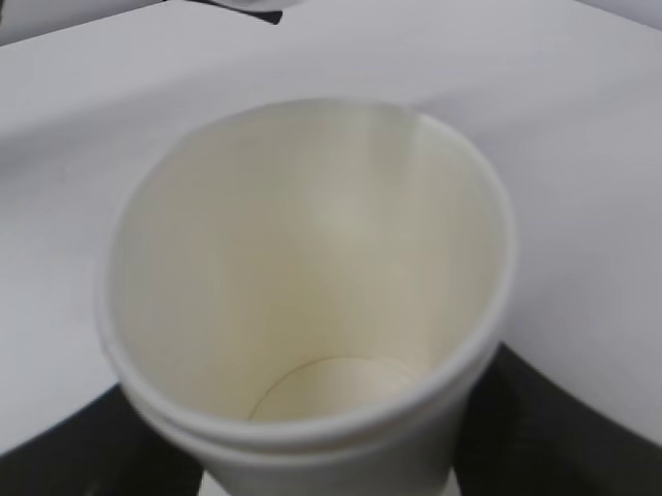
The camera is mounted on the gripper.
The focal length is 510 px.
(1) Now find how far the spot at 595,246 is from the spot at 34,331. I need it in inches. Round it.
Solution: about 10 in
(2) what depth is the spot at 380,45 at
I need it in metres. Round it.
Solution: about 0.44 m
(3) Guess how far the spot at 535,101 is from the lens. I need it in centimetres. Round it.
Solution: about 33 cm
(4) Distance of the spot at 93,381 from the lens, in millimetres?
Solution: about 214 mm
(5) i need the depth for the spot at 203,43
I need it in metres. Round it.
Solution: about 0.50 m
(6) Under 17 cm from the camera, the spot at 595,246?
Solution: no
